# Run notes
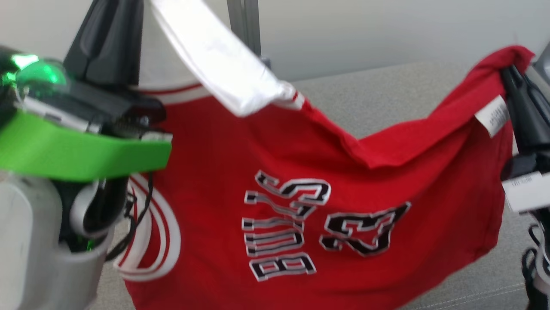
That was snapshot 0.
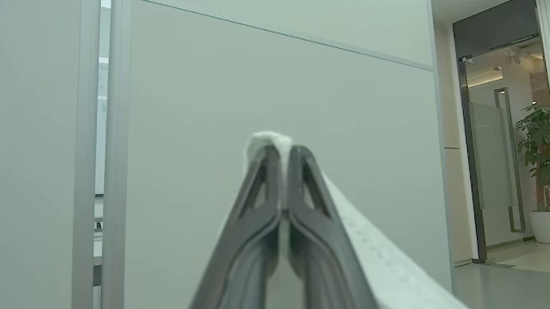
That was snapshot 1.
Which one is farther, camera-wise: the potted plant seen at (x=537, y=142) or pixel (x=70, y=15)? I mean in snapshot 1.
The potted plant seen at (x=537, y=142)
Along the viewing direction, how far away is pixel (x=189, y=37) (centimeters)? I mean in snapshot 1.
82.0 centimetres
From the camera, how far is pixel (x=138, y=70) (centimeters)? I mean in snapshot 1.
74.9 centimetres
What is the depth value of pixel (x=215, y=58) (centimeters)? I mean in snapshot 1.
85.0 centimetres
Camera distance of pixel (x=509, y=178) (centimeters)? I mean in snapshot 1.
424.9 centimetres
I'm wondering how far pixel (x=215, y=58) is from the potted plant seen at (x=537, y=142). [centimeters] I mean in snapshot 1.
419.3 centimetres
